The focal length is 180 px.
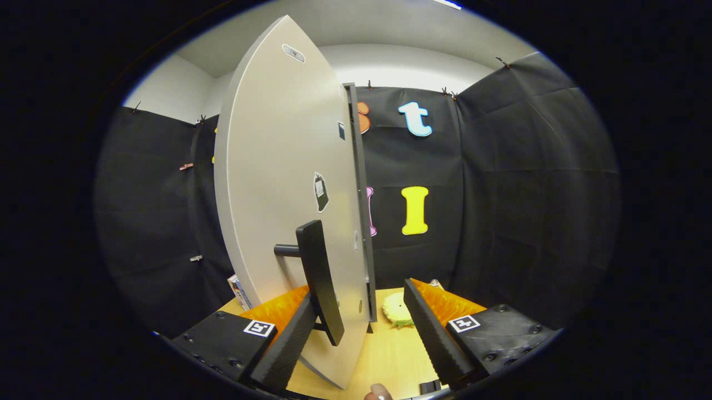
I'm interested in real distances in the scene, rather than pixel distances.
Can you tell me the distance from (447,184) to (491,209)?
312mm

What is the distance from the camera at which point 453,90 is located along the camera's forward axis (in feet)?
2.886

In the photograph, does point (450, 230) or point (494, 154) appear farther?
point (450, 230)

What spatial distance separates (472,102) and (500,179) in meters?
0.529

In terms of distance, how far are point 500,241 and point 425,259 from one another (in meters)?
0.481

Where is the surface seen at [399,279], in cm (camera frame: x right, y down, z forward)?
(24.5, 52.3, 105.5)

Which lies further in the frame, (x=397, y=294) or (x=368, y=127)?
(x=368, y=127)

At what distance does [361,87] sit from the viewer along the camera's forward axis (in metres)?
0.927

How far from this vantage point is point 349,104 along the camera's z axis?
435 millimetres

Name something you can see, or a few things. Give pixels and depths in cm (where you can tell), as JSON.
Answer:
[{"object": "dark bar handle", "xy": [320, 278]}, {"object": "wooden table", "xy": [389, 355]}, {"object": "small label", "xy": [320, 191]}, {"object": "small box", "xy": [238, 291], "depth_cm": 53.6}, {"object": "shoe cabinet door", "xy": [277, 183]}]

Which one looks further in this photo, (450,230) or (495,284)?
(450,230)

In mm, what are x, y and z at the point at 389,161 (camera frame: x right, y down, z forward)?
(160, -289, 961)

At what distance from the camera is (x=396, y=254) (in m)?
1.032

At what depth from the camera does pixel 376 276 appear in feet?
3.458

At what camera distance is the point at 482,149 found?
29.67 inches

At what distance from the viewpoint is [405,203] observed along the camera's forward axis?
0.989m

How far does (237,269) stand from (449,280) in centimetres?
128.1

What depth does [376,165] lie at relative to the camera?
0.966 meters
